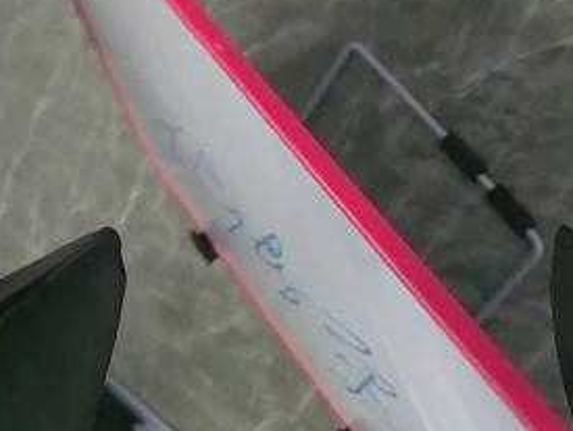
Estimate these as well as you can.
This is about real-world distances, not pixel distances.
direct distance the spot at pixel [253, 313]–the spot at pixel [499, 273]: 18.5 cm
farther from camera (the spot at pixel [96, 211] vs the spot at pixel [434, 371]): the spot at pixel [96, 211]
the spot at pixel [401, 286]/the spot at pixel [555, 190] closer to camera: the spot at pixel [401, 286]
distance the spot at pixel [401, 286] to the spot at pixel [555, 190]: 19.8 cm
depth of the spot at pixel [480, 294]: 40.6 cm
